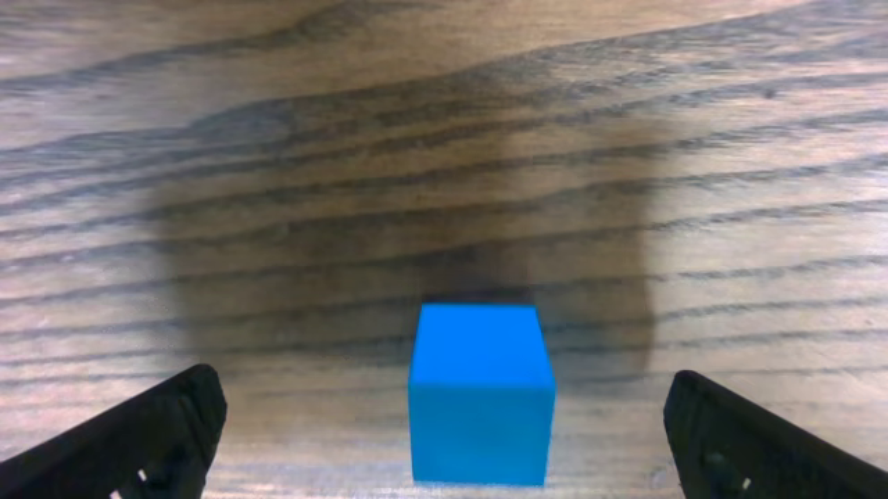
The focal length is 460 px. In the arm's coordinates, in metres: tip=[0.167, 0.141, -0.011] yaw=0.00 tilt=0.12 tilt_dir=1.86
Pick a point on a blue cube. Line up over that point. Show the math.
Blue cube: pixel (480, 391)
Going straight down, the gripper lands at: (443, 393)
Offset right in the image ~ 0.007 m
Offset up in the image ~ 0.013 m
Image right, in the arm's axes = (cos(yaw), sin(yaw)) = (cos(0.00), sin(0.00)) = (1.000, 0.000)
Image up, in the arm's axes = (-sin(yaw), cos(yaw)) = (0.000, 1.000)
Move = offset right * image right + offset up * image up = 0.007 * (1.000, 0.000) + 0.013 * (0.000, 1.000) = (0.007, 0.013) m
Goal = tip + move = (0.167, 0.141) + (0.007, 0.013) = (0.174, 0.154) m
Distance to move = sqrt(0.007**2 + 0.013**2) = 0.015 m
Lined up already (within 0.02 m)? 0.015 < 0.02, so yes
